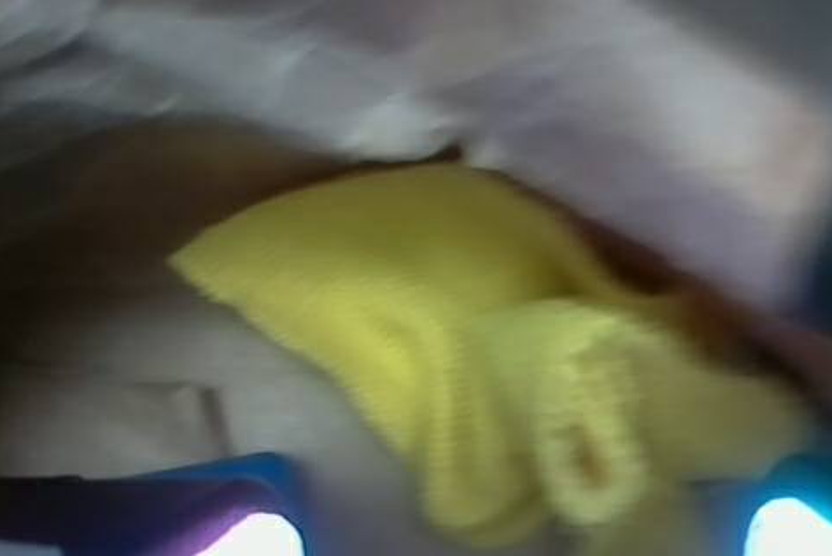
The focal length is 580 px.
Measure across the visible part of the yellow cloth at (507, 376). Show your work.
Actual size ≈ 11.0 cm
Edges: (271, 200), (695, 516)
Apparent size = √((695 - 271)² + (516 - 200)²) = 529 px
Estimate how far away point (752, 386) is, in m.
0.093
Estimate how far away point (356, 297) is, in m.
0.122
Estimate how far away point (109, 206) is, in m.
0.107
